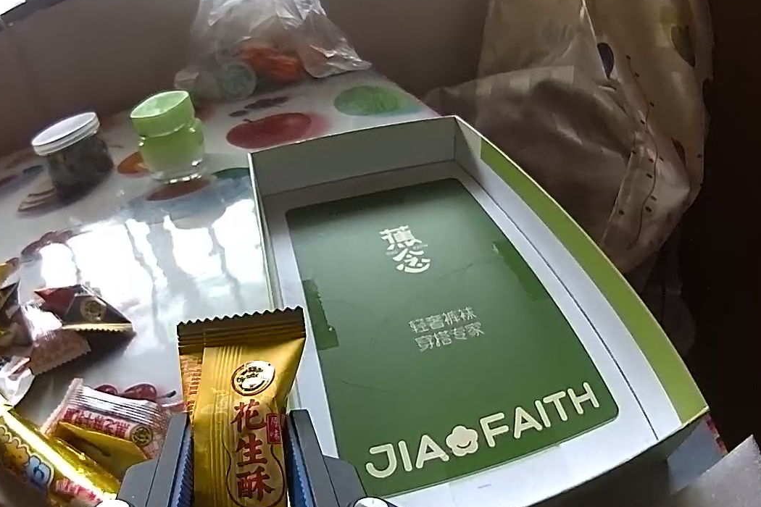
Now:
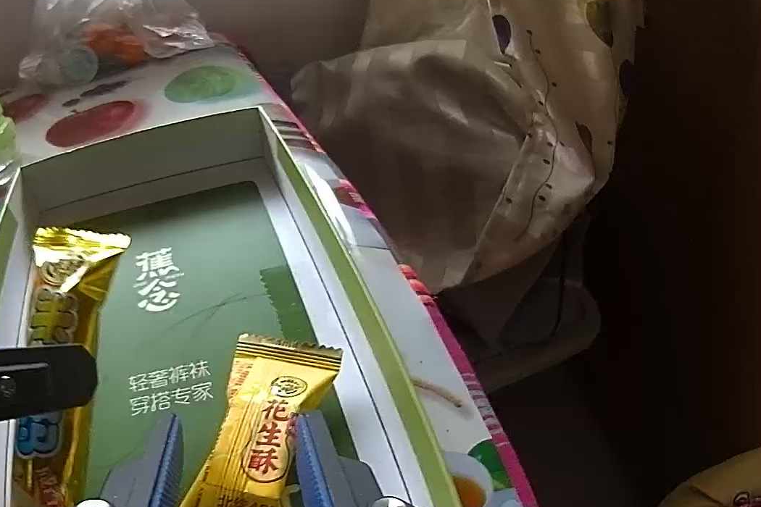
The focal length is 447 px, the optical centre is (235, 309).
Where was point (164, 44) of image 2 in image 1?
[325, 64]
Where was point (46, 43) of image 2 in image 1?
[203, 58]
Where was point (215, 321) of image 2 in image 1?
[469, 278]
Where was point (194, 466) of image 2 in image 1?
[485, 384]
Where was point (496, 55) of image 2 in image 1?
[601, 79]
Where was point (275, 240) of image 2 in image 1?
[492, 222]
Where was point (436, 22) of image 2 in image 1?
[543, 49]
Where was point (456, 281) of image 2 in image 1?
hidden
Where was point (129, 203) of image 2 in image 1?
[352, 192]
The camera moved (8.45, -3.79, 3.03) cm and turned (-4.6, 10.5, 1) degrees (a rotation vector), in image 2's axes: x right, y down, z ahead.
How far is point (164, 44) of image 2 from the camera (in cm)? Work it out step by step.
In image 1: (325, 64)
Lens distortion: too large to triangulate
Depth ~ 38.3 cm
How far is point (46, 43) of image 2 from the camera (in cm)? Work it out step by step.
In image 1: (203, 58)
Lens distortion: too large to triangulate
Depth ~ 40.4 cm
